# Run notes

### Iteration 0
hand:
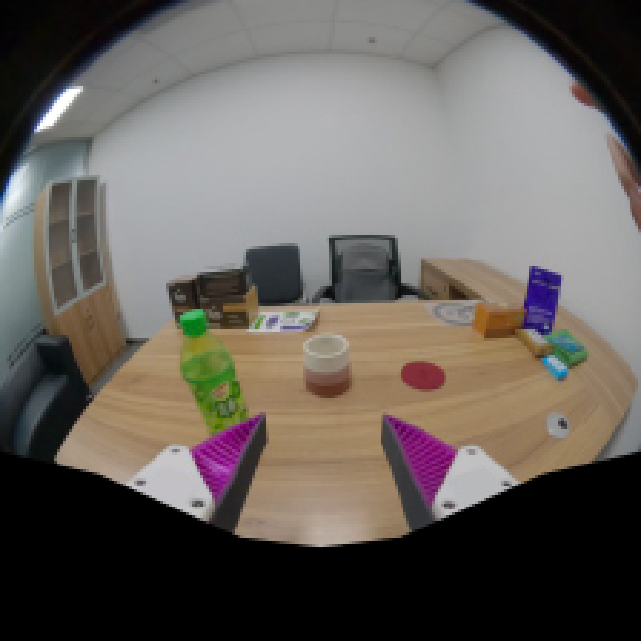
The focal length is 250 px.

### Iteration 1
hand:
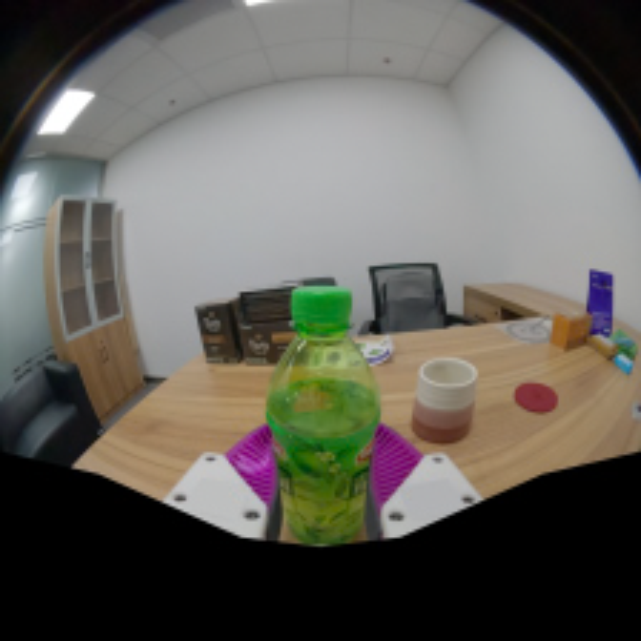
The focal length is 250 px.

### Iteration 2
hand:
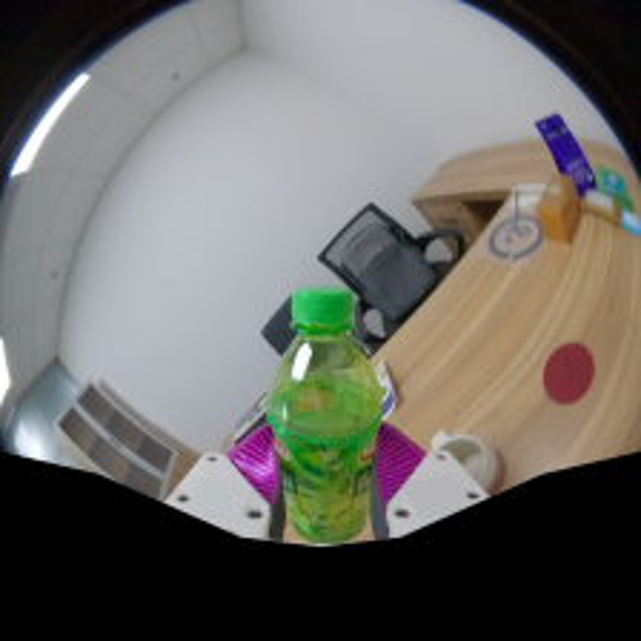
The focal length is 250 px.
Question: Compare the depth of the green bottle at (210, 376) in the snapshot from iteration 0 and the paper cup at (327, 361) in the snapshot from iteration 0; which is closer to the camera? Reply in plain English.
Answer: Closer: the green bottle

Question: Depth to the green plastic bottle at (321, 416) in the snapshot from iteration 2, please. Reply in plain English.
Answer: It's roughly 8.9 cm from the lens.

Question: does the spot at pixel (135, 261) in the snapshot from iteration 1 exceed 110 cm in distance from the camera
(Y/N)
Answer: Y

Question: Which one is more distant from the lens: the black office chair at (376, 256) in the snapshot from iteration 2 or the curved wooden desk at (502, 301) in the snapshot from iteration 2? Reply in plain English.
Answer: It's the black office chair.

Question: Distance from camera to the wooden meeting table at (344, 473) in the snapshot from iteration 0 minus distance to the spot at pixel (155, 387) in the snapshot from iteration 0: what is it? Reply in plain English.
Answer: Roughly -15.9 cm.

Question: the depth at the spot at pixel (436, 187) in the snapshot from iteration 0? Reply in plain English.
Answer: It's about 149.8 cm away.

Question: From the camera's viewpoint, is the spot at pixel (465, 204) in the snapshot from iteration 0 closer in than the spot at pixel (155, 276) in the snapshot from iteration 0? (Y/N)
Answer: Y

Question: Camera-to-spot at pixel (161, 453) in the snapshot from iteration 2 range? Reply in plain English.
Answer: That's 168.1 cm.

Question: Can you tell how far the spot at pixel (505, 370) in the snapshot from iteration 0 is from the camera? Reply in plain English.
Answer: Estimated at 42.2 cm.

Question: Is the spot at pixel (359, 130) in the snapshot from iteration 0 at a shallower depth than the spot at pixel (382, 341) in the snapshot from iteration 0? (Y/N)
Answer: N

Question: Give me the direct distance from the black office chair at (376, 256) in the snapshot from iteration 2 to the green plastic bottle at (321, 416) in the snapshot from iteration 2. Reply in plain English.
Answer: ~106.9 cm

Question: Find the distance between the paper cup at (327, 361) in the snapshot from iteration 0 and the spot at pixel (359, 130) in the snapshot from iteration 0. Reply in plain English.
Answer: approx 170.5 cm

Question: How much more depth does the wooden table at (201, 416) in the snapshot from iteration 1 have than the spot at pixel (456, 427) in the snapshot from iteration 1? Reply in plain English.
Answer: The gap is 11.5 cm.

